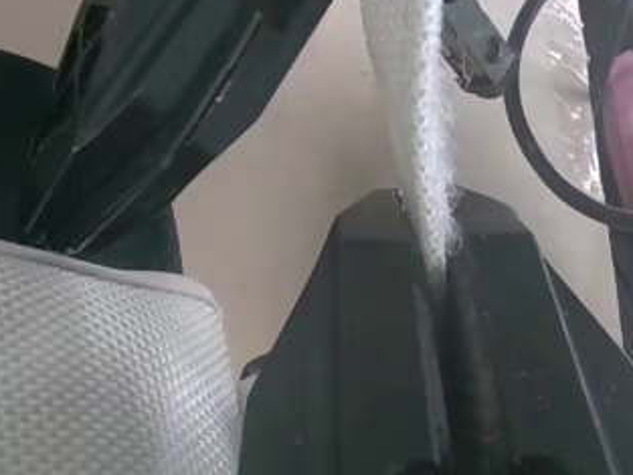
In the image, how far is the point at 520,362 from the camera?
63 mm

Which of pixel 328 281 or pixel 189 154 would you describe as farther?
pixel 189 154

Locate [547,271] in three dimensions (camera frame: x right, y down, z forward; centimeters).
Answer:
(2.0, 0.3, 7.0)

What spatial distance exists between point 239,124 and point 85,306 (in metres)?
0.037

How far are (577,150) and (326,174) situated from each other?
0.144m

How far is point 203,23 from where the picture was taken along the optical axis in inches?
4.65

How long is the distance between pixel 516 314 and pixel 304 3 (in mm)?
77

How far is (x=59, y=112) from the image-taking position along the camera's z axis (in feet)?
0.424

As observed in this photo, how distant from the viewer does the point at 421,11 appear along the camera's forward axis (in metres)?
0.076

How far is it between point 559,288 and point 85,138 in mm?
77

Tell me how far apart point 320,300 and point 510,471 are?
21 millimetres

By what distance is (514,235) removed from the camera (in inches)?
2.93

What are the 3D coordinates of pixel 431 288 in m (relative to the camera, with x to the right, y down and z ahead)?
(0.011, 0.004, 0.073)

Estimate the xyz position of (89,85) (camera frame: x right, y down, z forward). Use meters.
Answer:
(-0.034, -0.023, 0.121)

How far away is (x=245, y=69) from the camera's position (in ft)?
0.407

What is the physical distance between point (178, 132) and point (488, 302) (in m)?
0.068

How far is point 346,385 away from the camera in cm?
6.2

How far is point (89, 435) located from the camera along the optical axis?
0.341 feet

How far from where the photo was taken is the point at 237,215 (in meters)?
0.193
